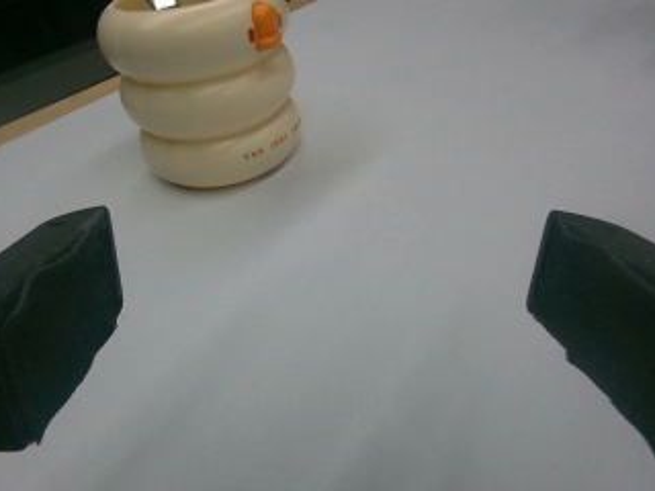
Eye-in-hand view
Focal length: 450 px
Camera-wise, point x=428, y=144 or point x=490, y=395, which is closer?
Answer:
point x=490, y=395
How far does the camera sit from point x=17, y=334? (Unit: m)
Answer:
0.060
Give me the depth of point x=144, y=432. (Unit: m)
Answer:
0.150
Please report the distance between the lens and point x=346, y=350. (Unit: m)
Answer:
0.171
